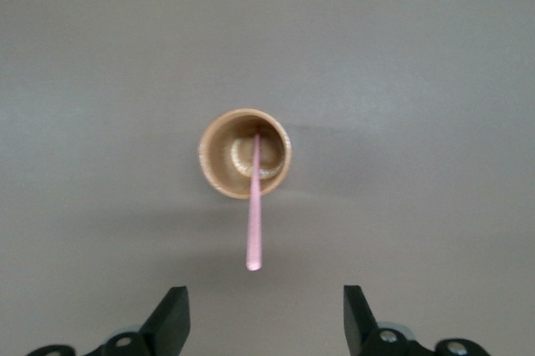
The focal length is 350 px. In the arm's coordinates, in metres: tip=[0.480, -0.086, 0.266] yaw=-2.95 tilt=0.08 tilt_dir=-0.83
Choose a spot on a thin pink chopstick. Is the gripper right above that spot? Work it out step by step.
Thin pink chopstick: pixel (255, 239)
Going straight down, the gripper lands at: (287, 211)
Offset right in the picture ≈ -0.017 m
Offset up in the picture ≈ 0.007 m (measured in the arm's xy plane; from this camera angle, the point appears below the landing spot)
Picture right, in the arm's axes = (cos(yaw), sin(yaw)) = (cos(-2.95), sin(-2.95)) = (-0.982, -0.190)
Picture up, in the arm's axes = (-sin(yaw), cos(yaw)) = (0.190, -0.982)
Move = offset right × picture right + offset up × picture up = -0.017 × (-0.982, -0.190) + 0.007 × (0.190, -0.982) = (0.018, -0.004) m
New position = tip + move = (0.480, -0.086) + (0.018, -0.004) = (0.498, -0.090) m
Distance to move = √(0.018² + (-0.004)²) = 0.018 m
Lined up (within 0.02 m)? 0.018 < 0.02, so yes
